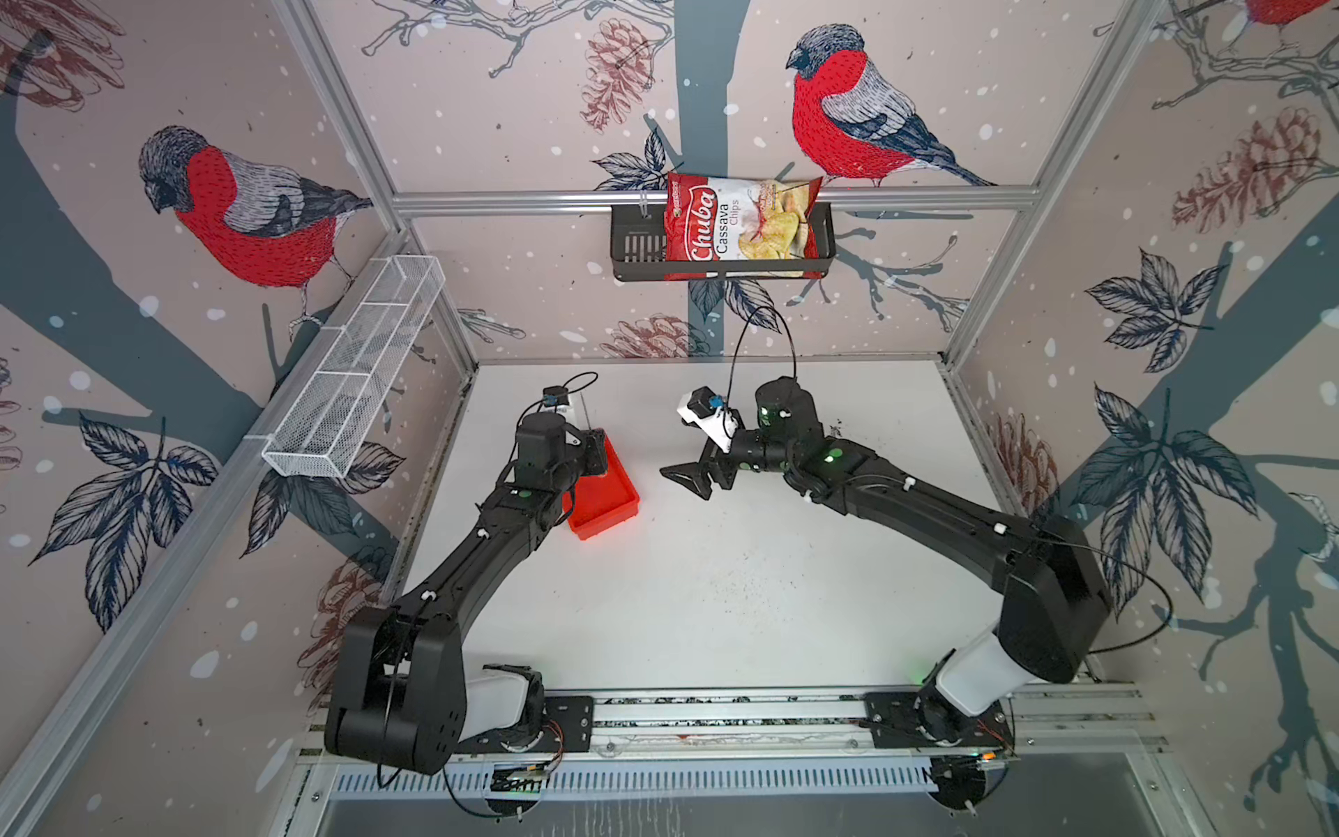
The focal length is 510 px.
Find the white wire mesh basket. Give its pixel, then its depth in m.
(365, 354), 0.815 m
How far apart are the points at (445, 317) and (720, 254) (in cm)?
64.8
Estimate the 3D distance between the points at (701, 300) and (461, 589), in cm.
83.2
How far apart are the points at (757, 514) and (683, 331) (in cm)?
48.4
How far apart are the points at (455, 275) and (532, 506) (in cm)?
66.6
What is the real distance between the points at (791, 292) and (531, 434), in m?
0.730
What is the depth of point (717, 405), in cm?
65.5
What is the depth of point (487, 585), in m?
0.514
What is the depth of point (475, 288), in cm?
111.0
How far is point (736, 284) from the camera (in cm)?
113.2
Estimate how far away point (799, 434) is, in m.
0.618
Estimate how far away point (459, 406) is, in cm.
121.7
